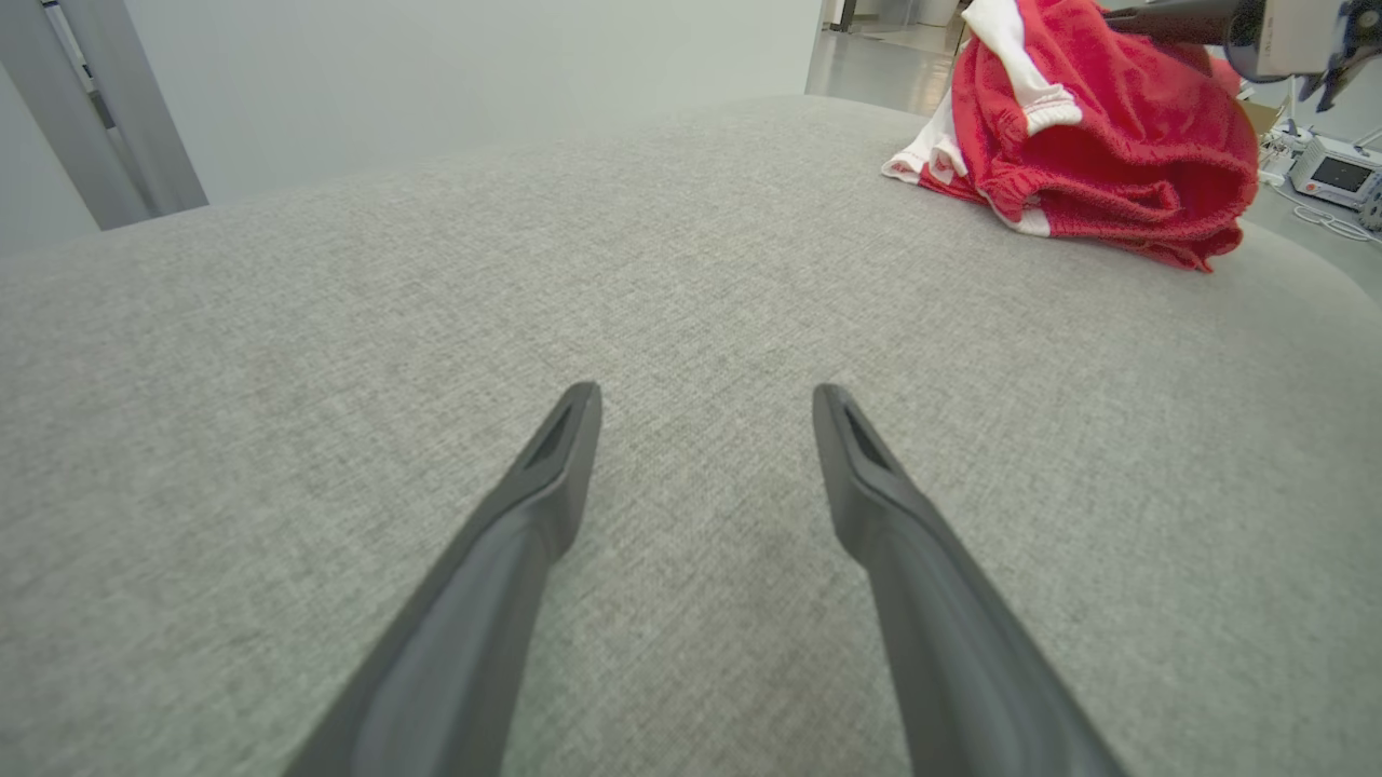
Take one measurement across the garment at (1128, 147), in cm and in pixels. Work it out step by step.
True size: about 14.4 cm
Edge pixels: (954, 72), (1251, 200)
Size in the image = sqrt((1251 - 954)^2 + (200 - 72)^2) = 323 px
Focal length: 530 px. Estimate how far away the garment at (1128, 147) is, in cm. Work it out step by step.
Depth = focal length * true size / size in the image = 530 * 14.4 / 323 = 23.6 cm
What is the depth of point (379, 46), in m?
0.467
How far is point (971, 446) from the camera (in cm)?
12.9
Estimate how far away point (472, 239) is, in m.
0.182
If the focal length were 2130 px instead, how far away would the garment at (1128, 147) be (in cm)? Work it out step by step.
Depth = focal length * true size / size in the image = 2130 * 14.4 / 323 = 95.0 cm
